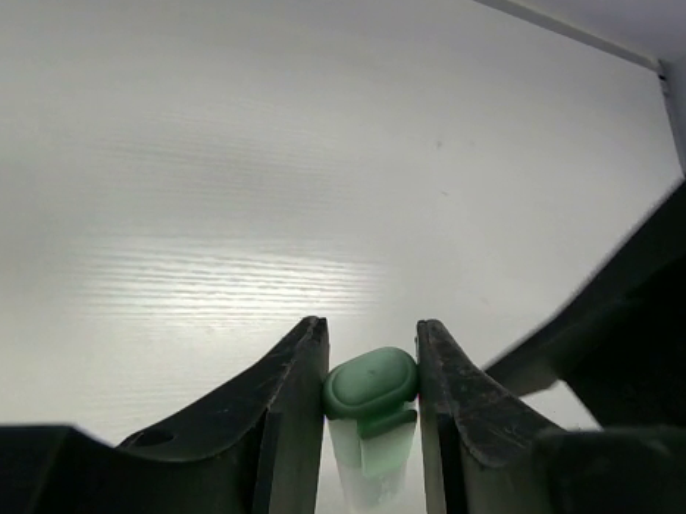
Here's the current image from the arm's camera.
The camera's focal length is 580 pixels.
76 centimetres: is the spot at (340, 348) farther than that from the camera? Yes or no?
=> No
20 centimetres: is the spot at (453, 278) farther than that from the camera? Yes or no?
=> Yes
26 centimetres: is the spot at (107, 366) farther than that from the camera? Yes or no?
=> Yes
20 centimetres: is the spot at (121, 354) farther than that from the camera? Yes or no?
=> Yes
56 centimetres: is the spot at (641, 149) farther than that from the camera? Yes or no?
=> Yes
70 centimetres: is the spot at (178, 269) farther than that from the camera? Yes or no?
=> No
